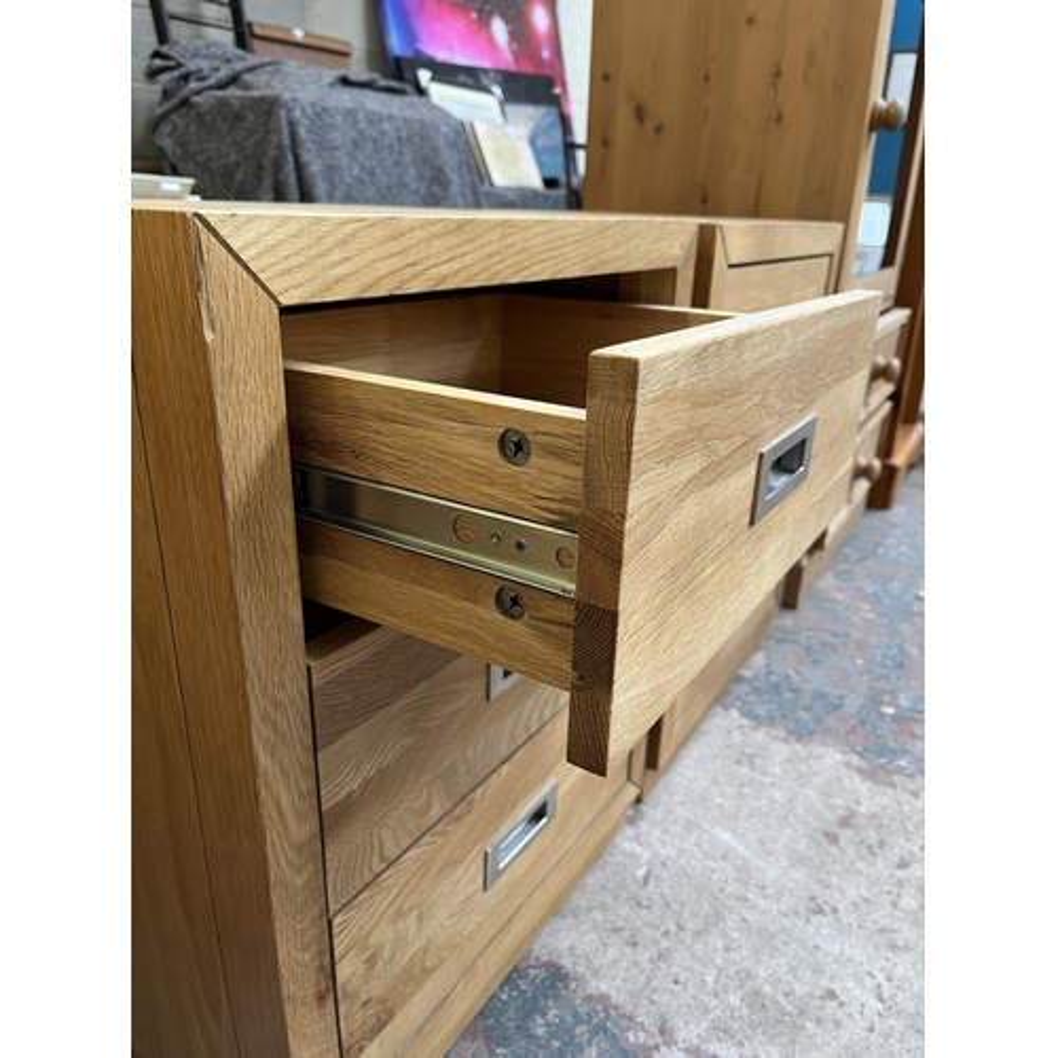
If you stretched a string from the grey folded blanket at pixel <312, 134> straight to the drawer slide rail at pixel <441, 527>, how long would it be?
158.7 cm
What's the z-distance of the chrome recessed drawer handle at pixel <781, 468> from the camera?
84.2 cm
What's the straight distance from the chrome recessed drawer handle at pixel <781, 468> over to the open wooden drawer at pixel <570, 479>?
24.6 cm
